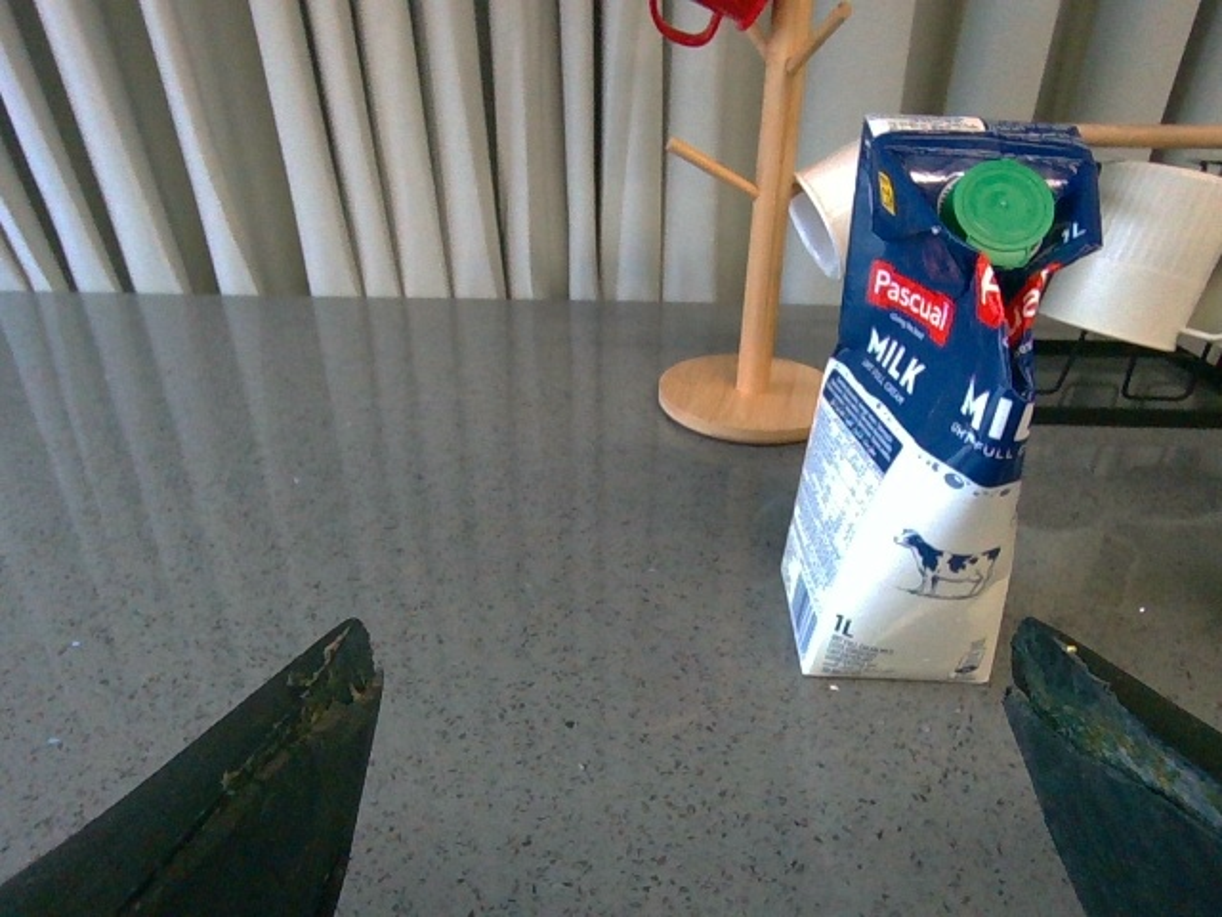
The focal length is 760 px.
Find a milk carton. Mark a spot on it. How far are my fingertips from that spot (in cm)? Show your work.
Where the fingertips would meet: pixel (678, 630), depth ≈ 10.2 cm
Milk carton: pixel (927, 402), depth ≈ 24.3 cm
Ahead = object depth - fingertip depth = 24.3 - 10.2 = 14.1 cm
Right of the fingertips ≈ 9.2 cm
Down from the fingertips ≈ -4.3 cm
Total distance = sqrt(ahead^2 + right^2 + down^2) = sqrt(14.1^2 + 9.2^2 + (-4.3)^2) = 17.4 cm
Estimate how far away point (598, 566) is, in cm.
36.8
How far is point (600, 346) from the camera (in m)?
0.624
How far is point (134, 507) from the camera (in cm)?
40.3
